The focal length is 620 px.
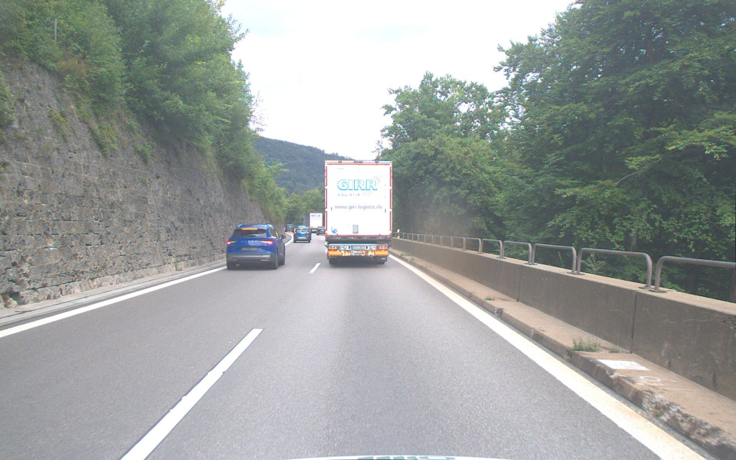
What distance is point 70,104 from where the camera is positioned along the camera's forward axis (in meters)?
15.4

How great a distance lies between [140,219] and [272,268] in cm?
511

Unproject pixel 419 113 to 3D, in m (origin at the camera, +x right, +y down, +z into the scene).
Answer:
(4.62, -11.02, 63.44)

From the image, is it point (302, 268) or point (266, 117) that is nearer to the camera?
point (302, 268)

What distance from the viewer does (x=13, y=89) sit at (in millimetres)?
12450

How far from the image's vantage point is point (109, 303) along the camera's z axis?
1250 centimetres

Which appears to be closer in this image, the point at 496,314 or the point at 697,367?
the point at 697,367

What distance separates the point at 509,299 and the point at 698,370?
21.5 feet

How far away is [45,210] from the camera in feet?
42.3

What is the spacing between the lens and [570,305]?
30.6 ft

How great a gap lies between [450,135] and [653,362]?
2283 inches

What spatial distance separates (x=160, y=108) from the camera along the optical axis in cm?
2083

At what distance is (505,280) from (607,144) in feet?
61.2

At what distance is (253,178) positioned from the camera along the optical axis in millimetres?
45290

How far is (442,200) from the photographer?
53521 mm

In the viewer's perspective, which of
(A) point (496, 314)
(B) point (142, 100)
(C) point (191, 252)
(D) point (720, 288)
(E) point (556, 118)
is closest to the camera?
(A) point (496, 314)

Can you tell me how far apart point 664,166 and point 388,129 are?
4184cm

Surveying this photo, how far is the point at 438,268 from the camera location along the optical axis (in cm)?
2161

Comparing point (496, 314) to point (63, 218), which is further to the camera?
point (63, 218)

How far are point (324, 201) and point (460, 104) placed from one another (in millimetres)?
49734

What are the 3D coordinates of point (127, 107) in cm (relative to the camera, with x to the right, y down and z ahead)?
(-772, -354, 1934)

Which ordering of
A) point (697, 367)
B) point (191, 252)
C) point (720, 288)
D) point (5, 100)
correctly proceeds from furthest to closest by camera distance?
point (720, 288) > point (191, 252) > point (5, 100) > point (697, 367)

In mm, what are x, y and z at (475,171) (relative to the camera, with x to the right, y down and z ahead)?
(8730, -4519, 53537)
